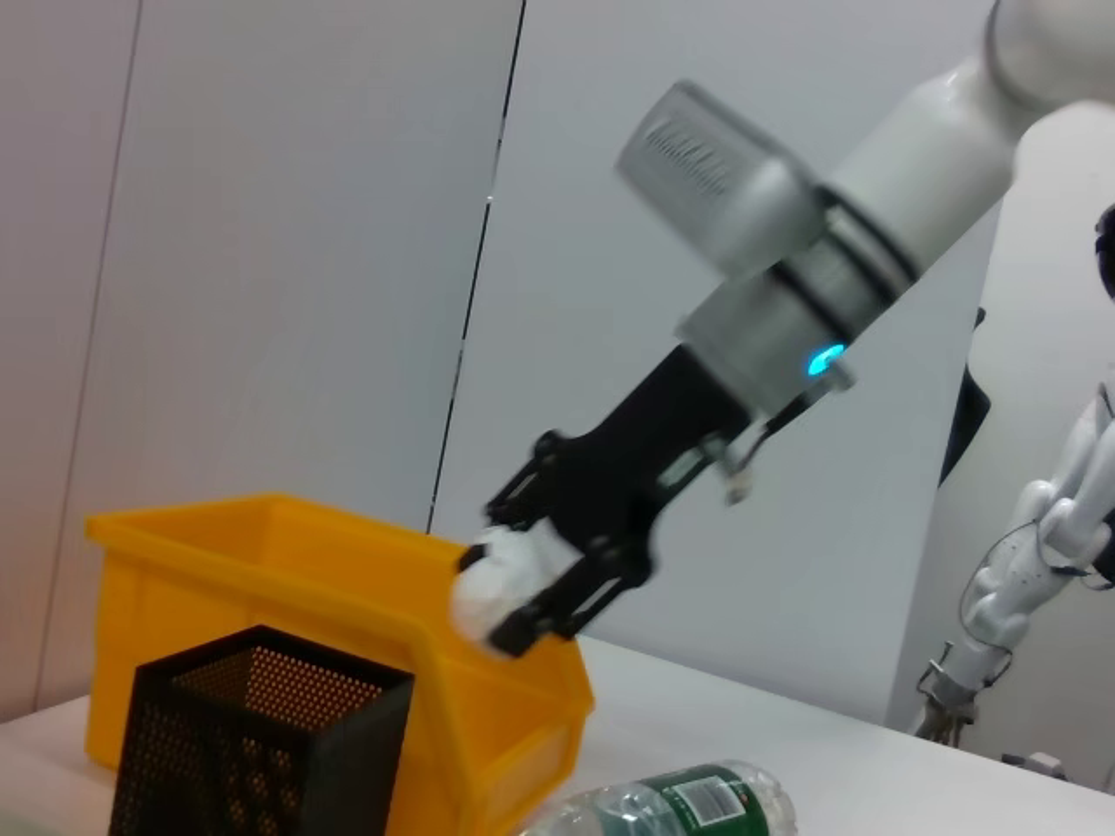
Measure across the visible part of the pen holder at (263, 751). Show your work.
Actual size: about 9.5 cm
Edge pixels: (126, 730), (405, 730)
Size in pixels = 405 - 126 = 279 px
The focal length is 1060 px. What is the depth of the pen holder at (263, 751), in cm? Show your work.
Depth = focal length * actual size / size in pixels = 1060 * 9.5 / 279 = 36.1 cm
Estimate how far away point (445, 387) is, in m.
0.90
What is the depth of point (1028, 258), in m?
2.32
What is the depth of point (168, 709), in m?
0.35
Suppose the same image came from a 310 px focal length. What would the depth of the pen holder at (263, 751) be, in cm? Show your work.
Depth = focal length * actual size / size in pixels = 310 * 9.5 / 279 = 10.6 cm
